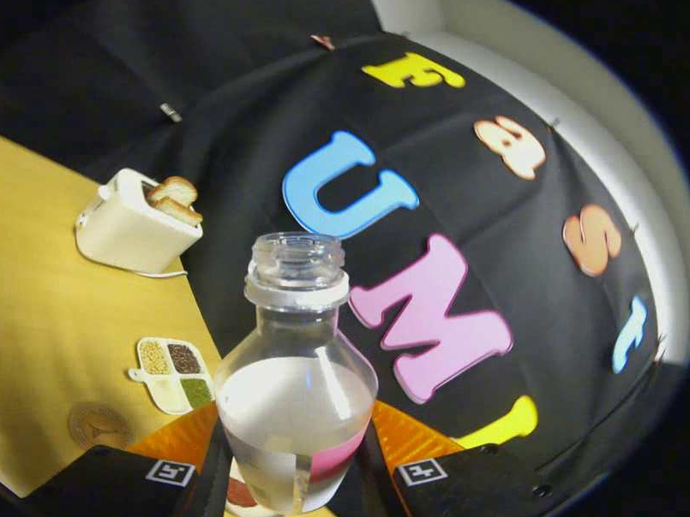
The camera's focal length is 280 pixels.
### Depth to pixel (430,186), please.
Looks like 28 in.

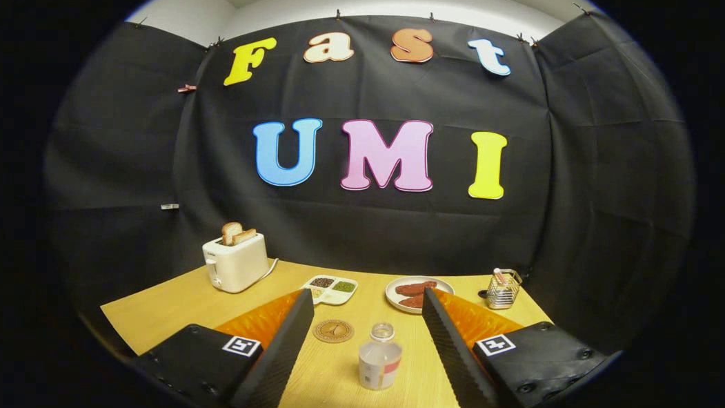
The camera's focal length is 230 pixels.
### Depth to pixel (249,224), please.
Looks like 36 in.

